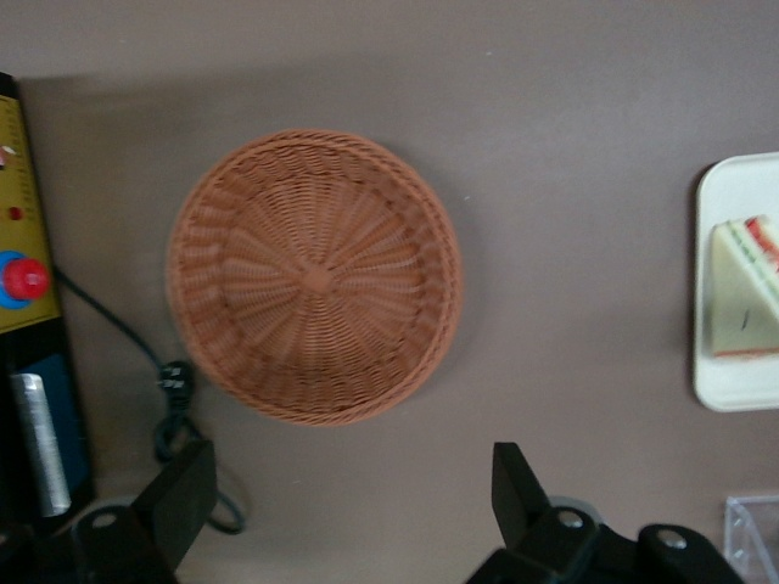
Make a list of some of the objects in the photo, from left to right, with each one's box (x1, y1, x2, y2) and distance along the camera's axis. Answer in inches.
yellow and black device: [0, 73, 94, 533]; 18.4 in
brown wicker basket: [168, 130, 463, 426]; 19.8 in
white rectangular plate: [694, 153, 779, 411]; 18.5 in
sandwich: [708, 215, 779, 358]; 18.8 in

